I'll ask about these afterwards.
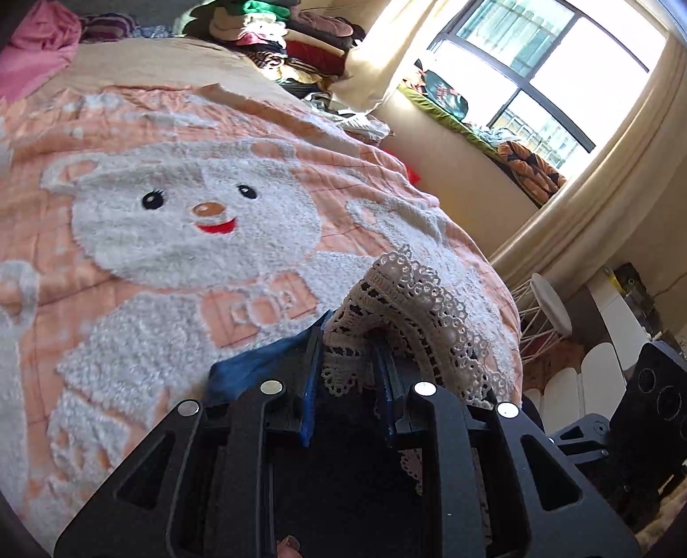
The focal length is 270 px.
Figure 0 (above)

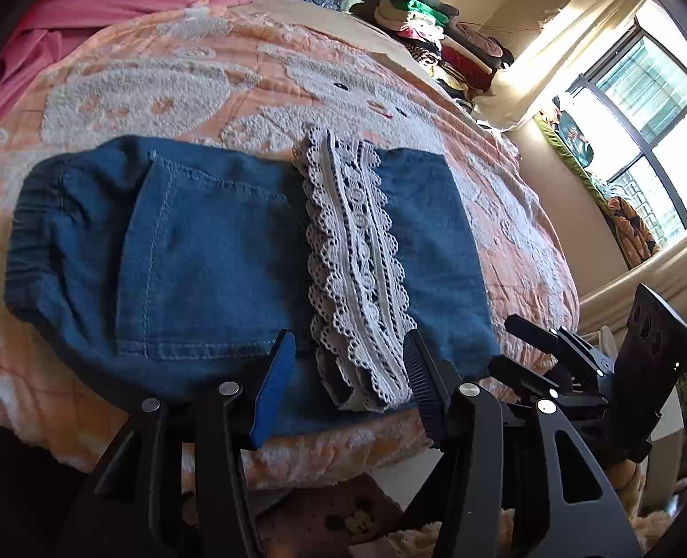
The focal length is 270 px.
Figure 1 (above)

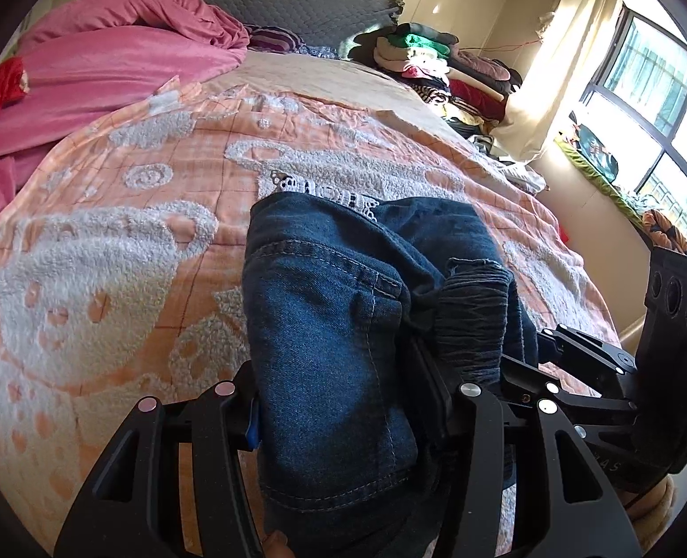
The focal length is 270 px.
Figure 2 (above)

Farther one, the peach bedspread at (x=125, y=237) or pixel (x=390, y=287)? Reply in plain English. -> the peach bedspread at (x=125, y=237)
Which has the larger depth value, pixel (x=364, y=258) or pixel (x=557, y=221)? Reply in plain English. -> I think pixel (x=557, y=221).
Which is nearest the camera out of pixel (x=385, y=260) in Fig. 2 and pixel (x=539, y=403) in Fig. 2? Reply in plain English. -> Pixel (x=539, y=403) in Fig. 2 is the nearer one.
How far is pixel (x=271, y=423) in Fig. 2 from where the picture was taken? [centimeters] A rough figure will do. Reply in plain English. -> 7 centimetres, roughly.
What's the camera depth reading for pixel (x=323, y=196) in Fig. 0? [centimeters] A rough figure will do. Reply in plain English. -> 38 centimetres, roughly.
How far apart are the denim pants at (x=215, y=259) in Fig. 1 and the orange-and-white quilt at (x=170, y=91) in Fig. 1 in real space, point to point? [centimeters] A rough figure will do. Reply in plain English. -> Looks like 22 centimetres.
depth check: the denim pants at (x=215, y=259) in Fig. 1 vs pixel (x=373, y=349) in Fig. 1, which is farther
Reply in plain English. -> Pixel (x=373, y=349) in Fig. 1 is deeper.
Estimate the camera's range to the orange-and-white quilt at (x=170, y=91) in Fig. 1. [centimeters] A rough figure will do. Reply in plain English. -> Depth: 19 centimetres.
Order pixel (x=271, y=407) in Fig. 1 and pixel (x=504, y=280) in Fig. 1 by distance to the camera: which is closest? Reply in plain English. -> Pixel (x=271, y=407) in Fig. 1, it seems.
